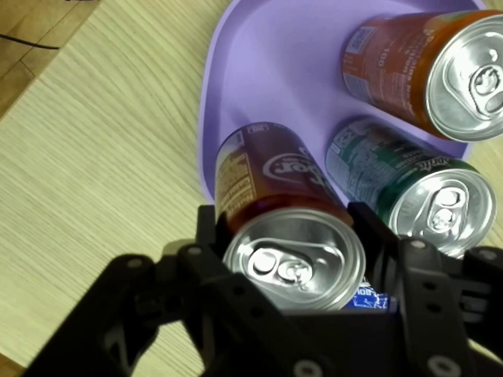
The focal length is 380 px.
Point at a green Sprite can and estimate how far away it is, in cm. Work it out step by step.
Pixel: (370, 157)
Edges: (327, 150), (491, 224)
Apparent size = √((491 − 327)² + (224 − 150)²) = 180 px
Physical size ≈ 10.5 cm
Distance = focal length × physical size / apparent size = 380 × 10.5 / 180 = 22.2 cm
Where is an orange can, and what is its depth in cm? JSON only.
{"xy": [389, 67], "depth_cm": 19.3}
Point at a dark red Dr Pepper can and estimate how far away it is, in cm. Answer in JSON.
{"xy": [277, 173], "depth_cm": 15.8}
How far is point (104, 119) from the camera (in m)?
0.276
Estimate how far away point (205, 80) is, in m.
0.236
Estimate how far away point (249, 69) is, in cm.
26.3
